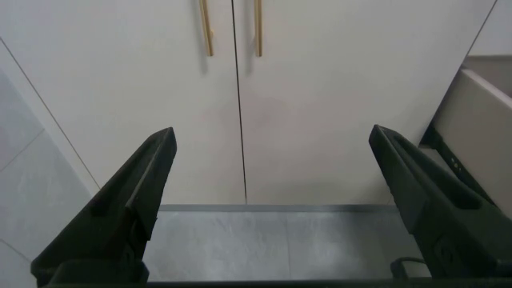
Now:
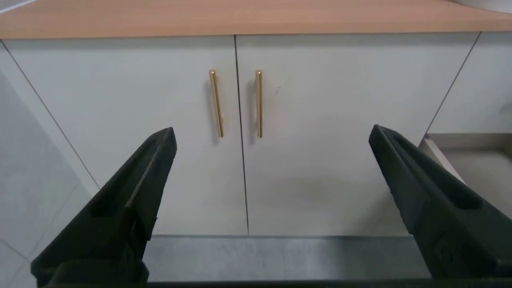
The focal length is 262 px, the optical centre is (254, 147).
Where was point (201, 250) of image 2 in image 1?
[193, 224]
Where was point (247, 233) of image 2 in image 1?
[245, 201]
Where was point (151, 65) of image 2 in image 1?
out of view
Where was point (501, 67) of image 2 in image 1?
out of view
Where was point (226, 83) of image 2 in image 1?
out of view
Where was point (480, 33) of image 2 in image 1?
out of view
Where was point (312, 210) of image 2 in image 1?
[320, 170]
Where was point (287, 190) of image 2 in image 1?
[291, 142]
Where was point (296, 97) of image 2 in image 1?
out of view
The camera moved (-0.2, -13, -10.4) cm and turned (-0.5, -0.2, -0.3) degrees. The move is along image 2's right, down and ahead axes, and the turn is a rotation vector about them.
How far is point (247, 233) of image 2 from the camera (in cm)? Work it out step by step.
Match in image 1: (245, 201)
Lens distortion: small
Without the rotation = (245, 201) rotated by (0.5, 0.2, 0.3) degrees = (246, 199)
Parallax in y = 199 − 233 = -34 px
Pixels from centre = 199 − 147 = 52 px
Depth = (focal length × move down − pixels from centre × move ahead) ÷ parallax = (262 × (-13) − 52 × (-10.4)) ÷ (-34) = (-3406 − (-540.8)) ÷ (-34) = -2865.2 ÷ (-34) = 84.3 cm
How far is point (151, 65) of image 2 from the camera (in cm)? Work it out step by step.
Match in image 1: out of view, so can't triangulate
Depth ≈ 43.5 cm
